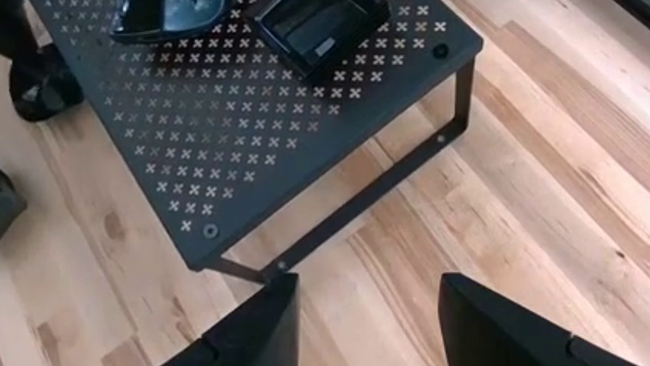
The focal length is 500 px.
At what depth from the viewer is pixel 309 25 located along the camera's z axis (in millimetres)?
297

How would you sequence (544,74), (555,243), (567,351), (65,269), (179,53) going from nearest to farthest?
(567,351) → (179,53) → (555,243) → (544,74) → (65,269)

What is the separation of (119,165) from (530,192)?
0.379m

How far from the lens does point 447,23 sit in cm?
29.8

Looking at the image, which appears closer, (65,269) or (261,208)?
(261,208)

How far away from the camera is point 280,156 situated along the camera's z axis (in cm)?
29.7

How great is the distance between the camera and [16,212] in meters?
0.498

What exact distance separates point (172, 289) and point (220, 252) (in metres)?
0.171

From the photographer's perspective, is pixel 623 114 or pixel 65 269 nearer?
pixel 623 114

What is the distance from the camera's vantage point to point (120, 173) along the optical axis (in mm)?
489

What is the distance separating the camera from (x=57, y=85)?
0.512 meters

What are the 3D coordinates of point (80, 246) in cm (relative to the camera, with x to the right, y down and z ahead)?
(-23.3, 6.1, 47.4)

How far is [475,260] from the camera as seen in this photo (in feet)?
1.256

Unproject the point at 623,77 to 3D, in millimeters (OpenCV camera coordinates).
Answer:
(239, -84, 399)

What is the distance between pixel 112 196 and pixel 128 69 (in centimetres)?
18.0

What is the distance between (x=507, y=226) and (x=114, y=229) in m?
0.353

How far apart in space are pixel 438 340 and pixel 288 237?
14.8 centimetres

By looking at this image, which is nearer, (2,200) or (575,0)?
(575,0)

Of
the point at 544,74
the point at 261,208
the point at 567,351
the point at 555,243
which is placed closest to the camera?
the point at 567,351

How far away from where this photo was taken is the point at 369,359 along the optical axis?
379mm

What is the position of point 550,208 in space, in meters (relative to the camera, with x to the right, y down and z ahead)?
(0.174, 0.020, 0.381)

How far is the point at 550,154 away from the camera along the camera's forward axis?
15.51 inches

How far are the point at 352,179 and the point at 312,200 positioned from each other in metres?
0.039
